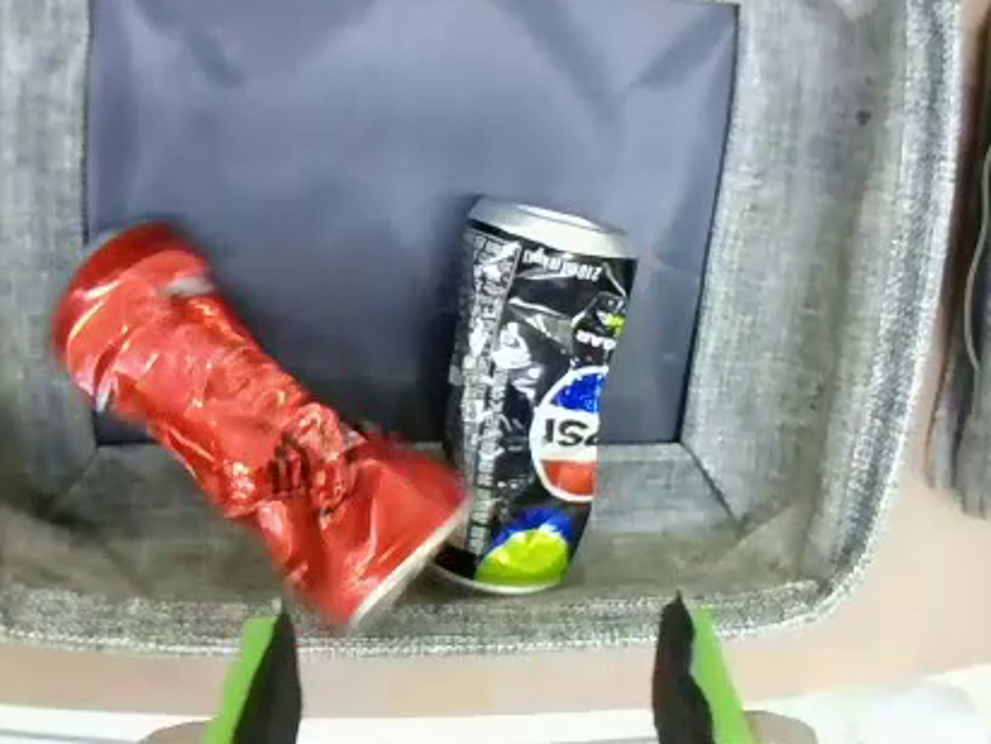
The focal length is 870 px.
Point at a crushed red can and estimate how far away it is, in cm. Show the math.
Location: (251, 424)
Edges: (78, 267), (416, 571)
Apparent size = √((416 - 78)² + (571 - 267)²) = 455 px
Actual size ≈ 12.9 cm
Depth = focal length · actual size / apparent size = 870 · 12.9 / 455 = 24.7 cm
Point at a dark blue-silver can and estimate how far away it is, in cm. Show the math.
Location: (535, 400)
Edges: (508, 590), (556, 210)
Apparent size = √((556 - 508)² + (590 - 210)²) = 383 px
Actual size ≈ 11.3 cm
Depth = focal length · actual size / apparent size = 870 · 11.3 / 383 = 25.7 cm
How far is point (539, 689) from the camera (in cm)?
34.7
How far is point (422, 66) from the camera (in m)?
0.25
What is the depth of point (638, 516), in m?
0.31
